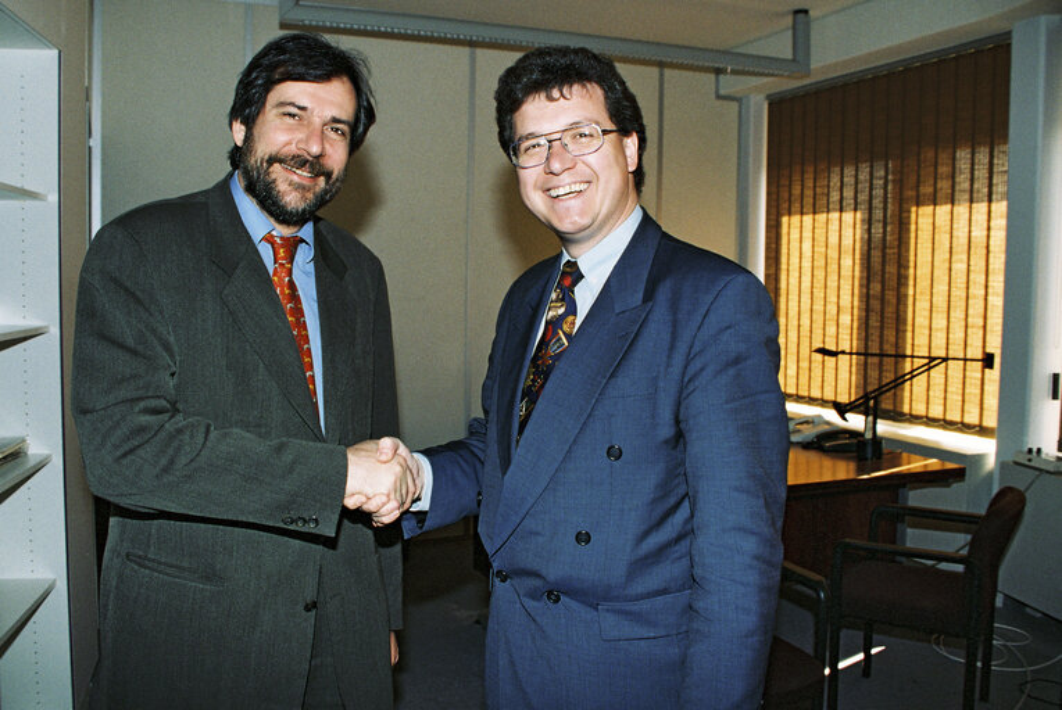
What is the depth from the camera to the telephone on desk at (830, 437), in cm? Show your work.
Opposite edges: (788, 426), (861, 440)
Real size across the view ~ 38.4 cm
Size in the image = sqrt((861 - 788)**2 + (440 - 426)**2) = 74 px
Focal length ~ 820 px
Distance from the camera = focal length * real size / size in the image = 820 * 38.4 / 74 = 425.5 cm
